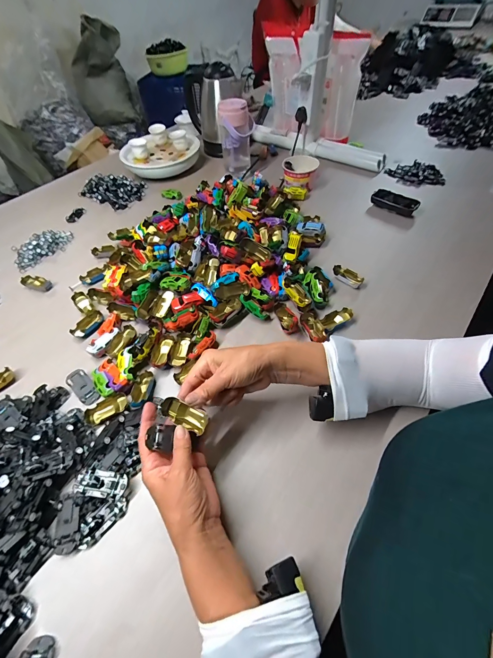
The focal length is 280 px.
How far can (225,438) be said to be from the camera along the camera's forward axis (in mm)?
417

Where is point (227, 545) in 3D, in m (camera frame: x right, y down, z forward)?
(-0.020, 0.228, 0.301)

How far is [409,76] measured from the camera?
84.6 centimetres

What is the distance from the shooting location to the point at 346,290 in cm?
55.8

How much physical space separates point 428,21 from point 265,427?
123.7cm

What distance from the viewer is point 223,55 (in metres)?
2.156

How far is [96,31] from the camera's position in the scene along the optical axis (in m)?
1.584

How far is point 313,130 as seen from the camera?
2.693 feet

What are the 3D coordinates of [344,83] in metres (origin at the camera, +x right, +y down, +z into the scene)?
(0.256, -0.642, 0.745)

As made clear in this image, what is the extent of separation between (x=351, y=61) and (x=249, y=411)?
841 millimetres

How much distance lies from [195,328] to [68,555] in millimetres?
351

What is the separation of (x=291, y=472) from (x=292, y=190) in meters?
0.670

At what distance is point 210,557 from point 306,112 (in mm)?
969

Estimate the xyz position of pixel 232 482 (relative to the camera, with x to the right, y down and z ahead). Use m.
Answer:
(-0.019, 0.208, 0.386)

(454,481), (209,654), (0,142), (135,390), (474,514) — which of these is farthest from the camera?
(0,142)

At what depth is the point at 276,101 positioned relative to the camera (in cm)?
90.8

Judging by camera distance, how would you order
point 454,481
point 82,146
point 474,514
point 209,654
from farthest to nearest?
point 82,146 > point 209,654 > point 454,481 > point 474,514

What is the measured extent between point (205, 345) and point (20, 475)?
296 millimetres

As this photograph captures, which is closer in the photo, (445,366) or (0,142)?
(445,366)

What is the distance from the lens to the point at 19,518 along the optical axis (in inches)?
13.28

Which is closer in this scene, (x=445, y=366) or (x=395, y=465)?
(x=395, y=465)

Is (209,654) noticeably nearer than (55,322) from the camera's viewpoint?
Yes

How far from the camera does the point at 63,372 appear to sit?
1.613ft
